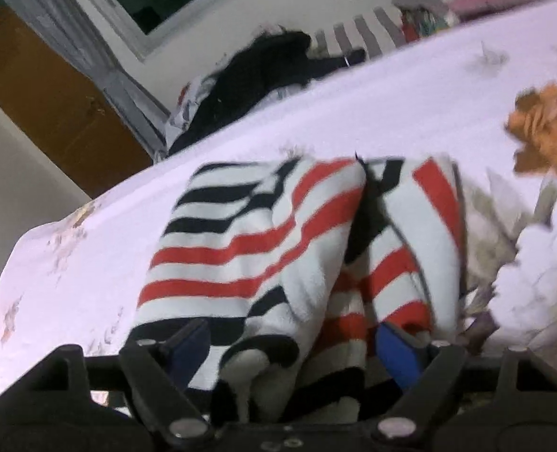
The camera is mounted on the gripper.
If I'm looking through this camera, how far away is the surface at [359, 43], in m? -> Approximately 1.226 metres
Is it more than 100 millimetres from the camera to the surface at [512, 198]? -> Yes
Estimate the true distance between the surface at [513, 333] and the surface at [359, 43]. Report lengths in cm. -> Approximately 133.8 centimetres
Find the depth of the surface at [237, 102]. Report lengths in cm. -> Approximately 112.1 centimetres
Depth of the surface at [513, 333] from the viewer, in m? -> Approximately 0.153 metres
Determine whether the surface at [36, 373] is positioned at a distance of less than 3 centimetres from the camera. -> No
